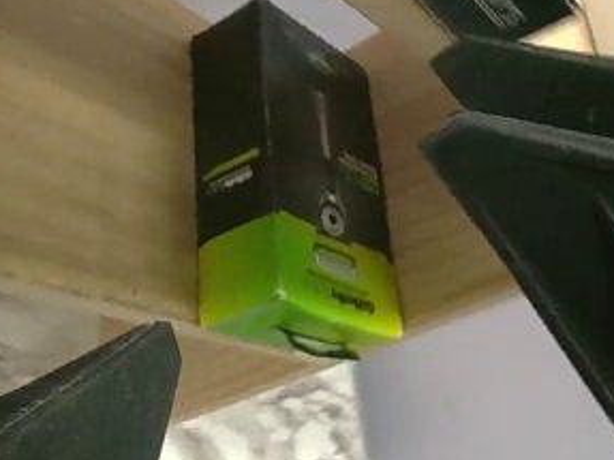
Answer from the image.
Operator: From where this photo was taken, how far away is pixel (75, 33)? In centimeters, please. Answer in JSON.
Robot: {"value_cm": 43.6}
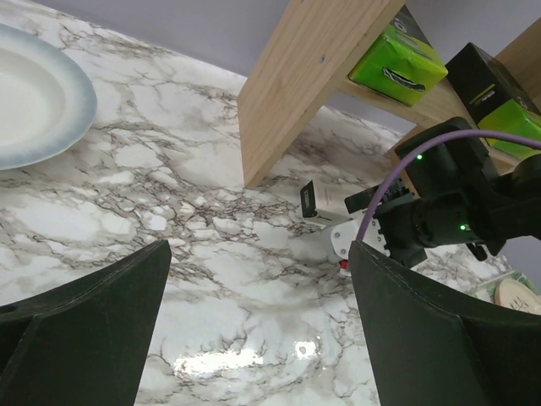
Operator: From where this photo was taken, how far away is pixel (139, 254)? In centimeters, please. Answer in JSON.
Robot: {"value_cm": 12.5}
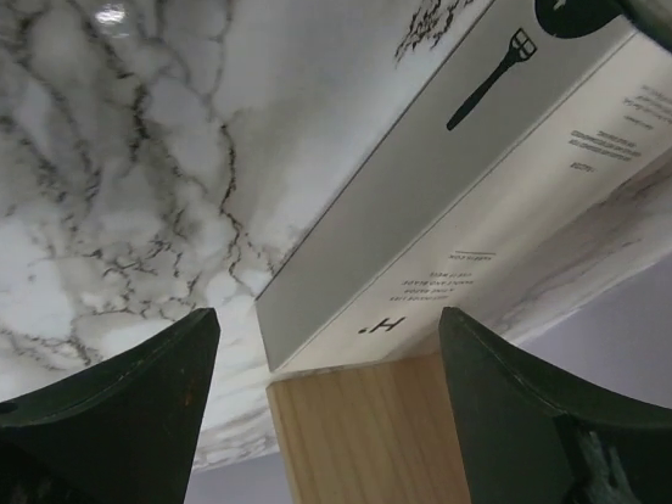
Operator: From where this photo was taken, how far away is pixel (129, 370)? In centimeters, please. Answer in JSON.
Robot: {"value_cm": 9.4}
